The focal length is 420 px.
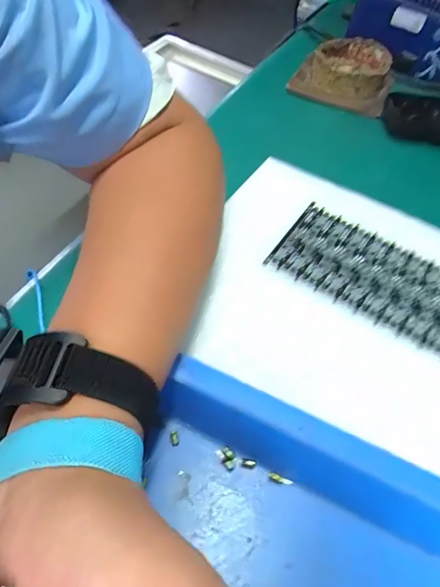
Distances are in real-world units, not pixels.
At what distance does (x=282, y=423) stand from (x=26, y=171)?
1.42 metres

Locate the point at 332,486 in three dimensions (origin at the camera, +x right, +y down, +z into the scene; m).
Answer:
(0.061, 0.104, 0.227)

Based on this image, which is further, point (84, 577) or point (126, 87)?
point (126, 87)

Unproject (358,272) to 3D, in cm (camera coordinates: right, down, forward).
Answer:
(10.5, -1.6, 31.5)

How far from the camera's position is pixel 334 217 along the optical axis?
0.34m

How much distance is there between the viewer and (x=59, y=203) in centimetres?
141.7

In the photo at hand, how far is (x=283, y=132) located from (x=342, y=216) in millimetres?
296

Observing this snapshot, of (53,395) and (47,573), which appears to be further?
(53,395)

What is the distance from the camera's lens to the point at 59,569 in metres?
0.12

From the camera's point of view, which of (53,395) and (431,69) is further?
(431,69)

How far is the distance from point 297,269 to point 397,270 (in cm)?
7.7

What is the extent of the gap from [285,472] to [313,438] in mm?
30

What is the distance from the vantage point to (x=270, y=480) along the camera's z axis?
0.24 meters

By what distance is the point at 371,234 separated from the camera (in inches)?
13.24

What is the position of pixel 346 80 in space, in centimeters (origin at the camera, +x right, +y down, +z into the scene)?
(13.4, -22.7, 43.7)

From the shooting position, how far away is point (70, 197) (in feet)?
4.61

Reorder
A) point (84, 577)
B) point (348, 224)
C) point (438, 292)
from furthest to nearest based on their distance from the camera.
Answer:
point (348, 224) > point (438, 292) > point (84, 577)

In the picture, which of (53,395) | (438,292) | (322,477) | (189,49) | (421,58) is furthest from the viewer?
(189,49)

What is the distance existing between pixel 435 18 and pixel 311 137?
0.609ft

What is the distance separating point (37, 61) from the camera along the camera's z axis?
0.20 metres

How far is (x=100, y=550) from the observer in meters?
0.12

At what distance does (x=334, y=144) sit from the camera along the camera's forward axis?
54.5 centimetres

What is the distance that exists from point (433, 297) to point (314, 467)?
15.9 centimetres
